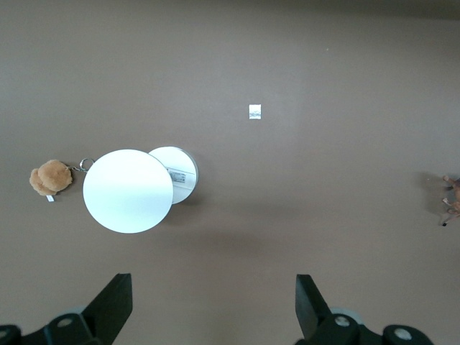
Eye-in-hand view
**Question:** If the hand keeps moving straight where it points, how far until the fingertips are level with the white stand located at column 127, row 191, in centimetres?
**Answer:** Approximately 21.4 cm

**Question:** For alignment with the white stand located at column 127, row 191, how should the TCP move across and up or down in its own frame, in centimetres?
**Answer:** Left: 13.1 cm, up: 2.2 cm

